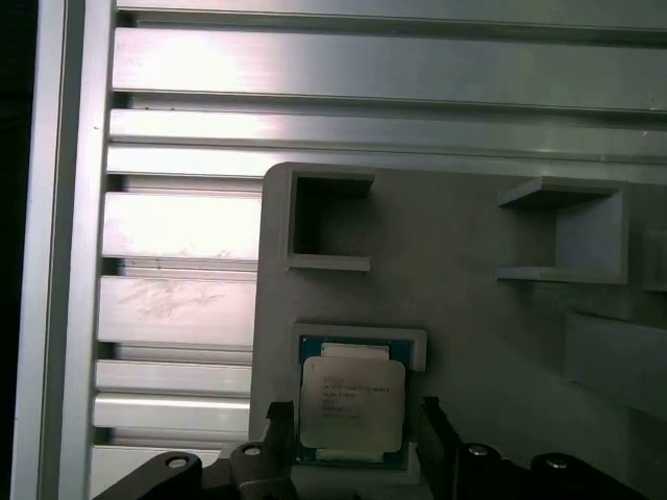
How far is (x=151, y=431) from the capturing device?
19.4cm

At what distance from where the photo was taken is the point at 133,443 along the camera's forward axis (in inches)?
7.65

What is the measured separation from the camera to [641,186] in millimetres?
189

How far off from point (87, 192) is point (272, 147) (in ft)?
0.299

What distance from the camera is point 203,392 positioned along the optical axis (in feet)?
0.637

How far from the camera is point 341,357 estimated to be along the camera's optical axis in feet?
0.565

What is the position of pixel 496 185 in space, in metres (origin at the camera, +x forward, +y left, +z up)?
(0.189, -0.076, 0.031)

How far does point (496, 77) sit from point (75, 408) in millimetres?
255

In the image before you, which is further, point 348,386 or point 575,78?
point 575,78

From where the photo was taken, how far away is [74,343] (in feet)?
0.635

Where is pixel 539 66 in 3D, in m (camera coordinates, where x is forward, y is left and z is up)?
(0.197, -0.100, 0.091)

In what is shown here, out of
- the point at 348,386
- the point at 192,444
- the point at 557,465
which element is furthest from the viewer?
the point at 192,444

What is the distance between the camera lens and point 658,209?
0.189 meters

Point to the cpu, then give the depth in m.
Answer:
(351, 404), 0.171 m

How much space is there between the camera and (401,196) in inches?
7.45

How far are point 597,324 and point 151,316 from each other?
19.6 centimetres

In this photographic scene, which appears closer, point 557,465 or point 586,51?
point 557,465

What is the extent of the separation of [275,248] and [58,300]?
107mm
